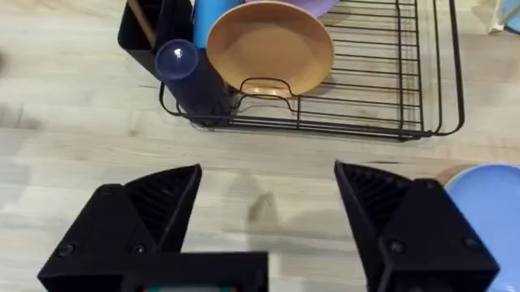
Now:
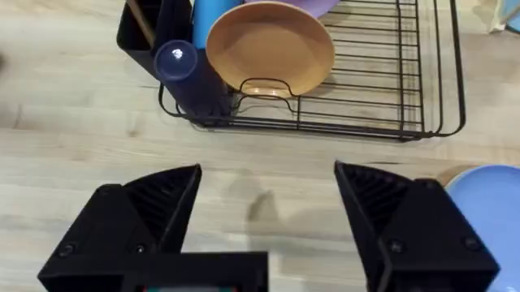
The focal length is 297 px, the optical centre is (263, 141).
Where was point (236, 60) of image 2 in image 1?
[236, 60]
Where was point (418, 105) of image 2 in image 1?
[418, 105]
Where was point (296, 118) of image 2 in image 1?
[297, 118]
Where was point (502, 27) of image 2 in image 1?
[501, 28]
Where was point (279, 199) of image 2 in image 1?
[279, 198]
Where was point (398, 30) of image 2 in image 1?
[398, 30]
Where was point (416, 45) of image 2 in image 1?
[415, 45]
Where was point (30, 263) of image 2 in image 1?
[30, 262]
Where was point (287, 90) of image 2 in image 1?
[287, 90]
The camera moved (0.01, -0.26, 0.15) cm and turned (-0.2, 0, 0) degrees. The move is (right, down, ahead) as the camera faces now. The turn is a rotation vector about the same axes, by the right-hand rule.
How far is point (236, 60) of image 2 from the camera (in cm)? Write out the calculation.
Match in image 1: (236, 60)
Lens distortion: small
Corrected for the turn = (236, 60) rotated by (0.2, 0, 0) degrees = (236, 59)
Parallax in y = 59 - 60 = -1 px, too small to triangulate
Depth by eye ≈ 43.9 cm
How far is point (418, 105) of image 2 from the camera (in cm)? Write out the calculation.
Match in image 1: (418, 105)
Lens distortion: small
Corrected for the turn = (418, 105) rotated by (0.2, 0, 0) degrees = (418, 104)
Parallax in y = 104 - 105 = -1 px, too small to triangulate
Depth by eye ≈ 47.4 cm
